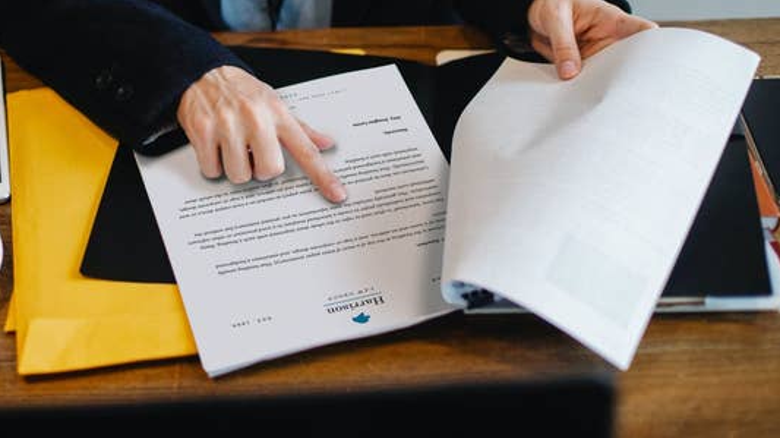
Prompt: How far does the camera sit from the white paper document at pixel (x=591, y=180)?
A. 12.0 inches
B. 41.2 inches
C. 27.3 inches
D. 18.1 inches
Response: C.

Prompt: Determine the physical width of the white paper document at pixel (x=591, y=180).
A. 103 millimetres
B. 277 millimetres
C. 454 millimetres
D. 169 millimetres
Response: D.

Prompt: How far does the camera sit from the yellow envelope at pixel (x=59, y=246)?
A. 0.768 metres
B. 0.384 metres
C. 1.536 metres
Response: A.

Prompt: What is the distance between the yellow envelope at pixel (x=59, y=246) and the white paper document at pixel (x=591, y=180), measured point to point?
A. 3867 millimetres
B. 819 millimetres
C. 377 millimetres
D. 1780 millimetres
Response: C.

